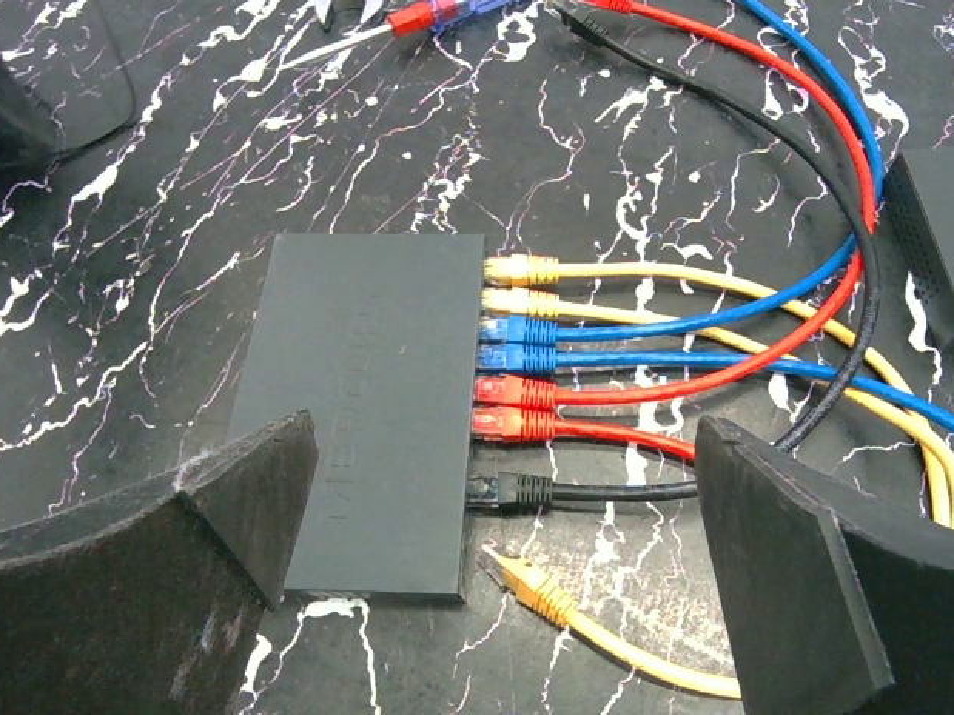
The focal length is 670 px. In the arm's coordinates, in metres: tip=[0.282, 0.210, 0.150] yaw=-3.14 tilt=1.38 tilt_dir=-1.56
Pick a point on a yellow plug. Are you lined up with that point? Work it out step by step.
Yellow plug: at (517, 569)
Where the gripper would land if it went straight down: (533, 559)
Offset right in the image ≈ -0.006 m
Offset up in the image ≈ -0.007 m
Image right, in the arm's axes = (cos(yaw), sin(yaw)) = (cos(-3.14), sin(-3.14)) = (-1.000, -0.002)
Image up, in the arm's axes = (-sin(yaw), cos(yaw)) = (0.002, -1.000)
Move = offset right · image right + offset up · image up = -0.006 · (-1.000, -0.002) + (-0.007) · (0.002, -1.000) = (0.006, 0.007) m
New position = tip + move = (0.282, 0.210) + (0.006, 0.007) = (0.288, 0.217) m
Length of the move = √(0.006² + 0.007²) = 0.009 m
Lined up (within 0.02 m)? 0.009 < 0.02, so yes
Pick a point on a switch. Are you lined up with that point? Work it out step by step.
Switch: at (359, 392)
Where the gripper would land if it went straight down: (533, 559)
Offset right in the image ≈ -0.070 m
Offset up in the image ≈ 0.063 m
Image right, in the arm's axes = (cos(yaw), sin(yaw)) = (cos(-3.14), sin(-3.14)) = (-1.000, -0.002)
Image up, in the arm's axes = (-sin(yaw), cos(yaw)) = (0.002, -1.000)
Move = offset right · image right + offset up · image up = -0.070 · (-1.000, -0.002) + 0.063 · (0.002, -1.000) = (0.070, -0.063) m
New position = tip + move = (0.282, 0.210) + (0.070, -0.063) = (0.352, 0.147) m
Length of the move = √(0.070² + (-0.063)²) = 0.094 m
Lined up (within 0.02 m)? 0.094 ≥ 0.02, so no
